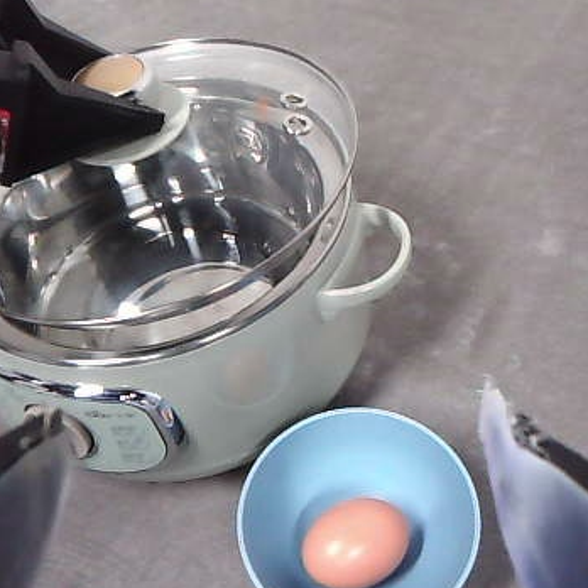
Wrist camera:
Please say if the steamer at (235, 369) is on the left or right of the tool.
left

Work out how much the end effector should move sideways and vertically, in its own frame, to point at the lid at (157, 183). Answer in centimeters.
8.2 left, 5.3 down

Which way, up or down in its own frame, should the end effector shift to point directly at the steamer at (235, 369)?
down

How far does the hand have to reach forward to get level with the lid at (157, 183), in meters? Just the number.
0.392

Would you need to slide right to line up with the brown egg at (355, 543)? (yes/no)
Yes.

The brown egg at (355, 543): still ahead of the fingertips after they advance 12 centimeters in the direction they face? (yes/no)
Yes.

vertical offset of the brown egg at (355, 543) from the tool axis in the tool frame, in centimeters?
19.0 down

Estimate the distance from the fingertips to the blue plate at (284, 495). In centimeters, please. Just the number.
29.9

